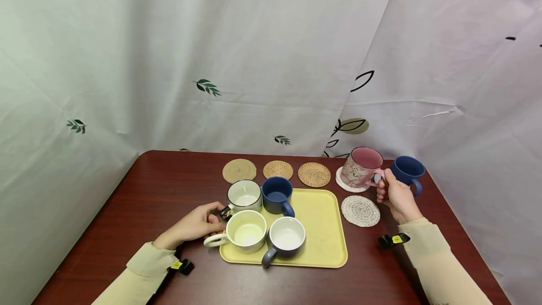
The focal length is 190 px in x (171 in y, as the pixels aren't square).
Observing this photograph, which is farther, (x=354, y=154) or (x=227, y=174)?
(x=227, y=174)

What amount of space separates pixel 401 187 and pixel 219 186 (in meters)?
0.48

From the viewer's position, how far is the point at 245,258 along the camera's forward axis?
462 mm

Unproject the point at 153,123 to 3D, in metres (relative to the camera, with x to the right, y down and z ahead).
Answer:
(-0.359, -0.097, 0.578)

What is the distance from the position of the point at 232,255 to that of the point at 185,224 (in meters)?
0.14

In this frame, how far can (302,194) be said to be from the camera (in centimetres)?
58.3

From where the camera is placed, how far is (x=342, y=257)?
46.1 cm

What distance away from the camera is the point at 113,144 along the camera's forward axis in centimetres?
55.1

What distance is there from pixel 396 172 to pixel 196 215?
0.55 m

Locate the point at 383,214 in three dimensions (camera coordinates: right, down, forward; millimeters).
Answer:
(300, 187, 539)

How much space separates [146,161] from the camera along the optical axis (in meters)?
0.66

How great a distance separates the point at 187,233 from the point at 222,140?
0.32m

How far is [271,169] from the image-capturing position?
645 mm

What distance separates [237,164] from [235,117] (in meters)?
0.18

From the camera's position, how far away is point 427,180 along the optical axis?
0.61 m

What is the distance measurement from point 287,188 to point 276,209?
7.6 cm

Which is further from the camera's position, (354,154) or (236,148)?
(236,148)

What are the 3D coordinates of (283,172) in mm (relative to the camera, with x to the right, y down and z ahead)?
(29, 72, 640)

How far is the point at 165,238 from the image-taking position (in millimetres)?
414

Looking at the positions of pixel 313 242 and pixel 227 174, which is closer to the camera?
pixel 313 242

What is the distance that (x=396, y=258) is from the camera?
0.46 meters
